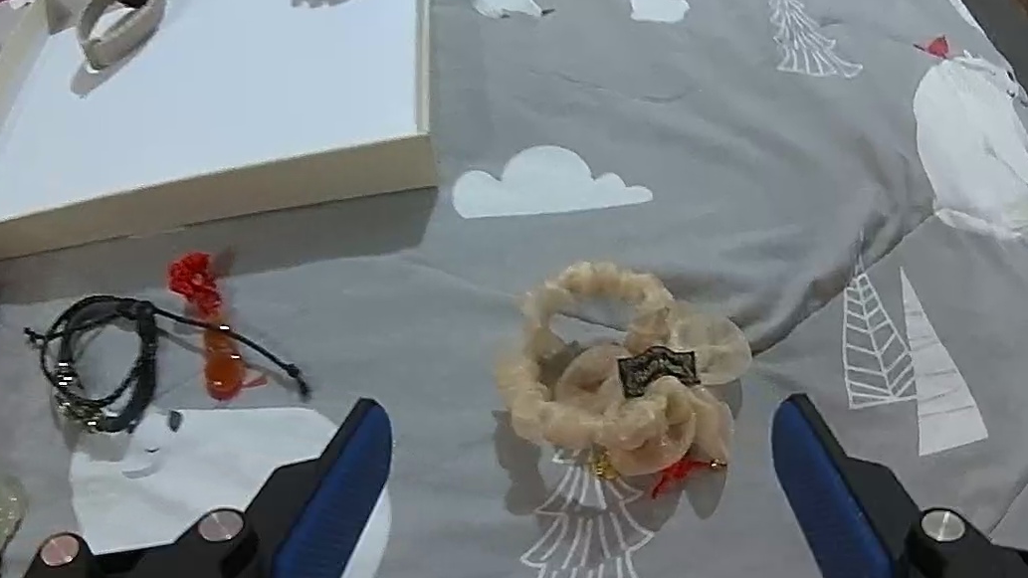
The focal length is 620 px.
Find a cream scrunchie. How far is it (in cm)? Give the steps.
Location: (627, 370)
Edge pixels: (523, 334), (726, 407)
Apparent span = √((726 - 523)² + (407 - 334)²) = 216 px
Actual span ≈ 7.1 cm
Distance from the camera = focal length · actual span / apparent span = 620 · 7.1 / 216 = 20.4 cm
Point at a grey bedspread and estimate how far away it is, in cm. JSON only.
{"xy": [677, 139], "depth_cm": 27.4}
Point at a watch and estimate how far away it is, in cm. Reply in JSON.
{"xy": [124, 5], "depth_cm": 32.4}
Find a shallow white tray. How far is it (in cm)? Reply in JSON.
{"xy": [179, 189], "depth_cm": 21.9}
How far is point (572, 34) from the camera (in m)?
0.309
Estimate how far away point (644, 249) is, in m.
0.244
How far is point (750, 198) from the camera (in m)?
0.257
